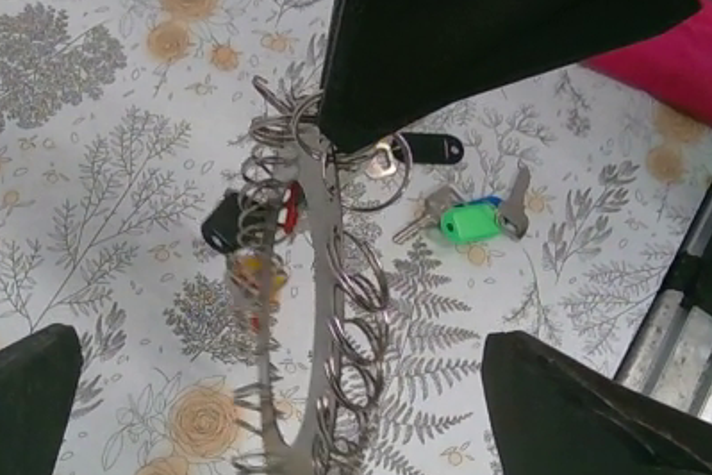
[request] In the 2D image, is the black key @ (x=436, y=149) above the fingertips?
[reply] Yes
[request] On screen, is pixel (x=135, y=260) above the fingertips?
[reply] Yes
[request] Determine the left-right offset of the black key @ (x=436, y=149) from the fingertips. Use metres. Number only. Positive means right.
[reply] 0.096
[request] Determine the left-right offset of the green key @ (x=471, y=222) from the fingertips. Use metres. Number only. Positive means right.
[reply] 0.113
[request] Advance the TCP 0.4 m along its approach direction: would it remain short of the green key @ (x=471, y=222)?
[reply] No
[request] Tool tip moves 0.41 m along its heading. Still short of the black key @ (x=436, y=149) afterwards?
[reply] No
